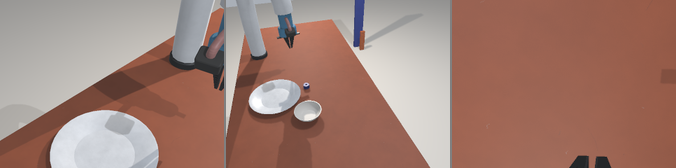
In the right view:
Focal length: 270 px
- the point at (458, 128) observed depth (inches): 11.6
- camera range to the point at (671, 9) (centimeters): 20.6
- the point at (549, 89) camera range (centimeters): 25.8
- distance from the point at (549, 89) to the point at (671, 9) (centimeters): 12.9
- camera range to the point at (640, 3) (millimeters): 209
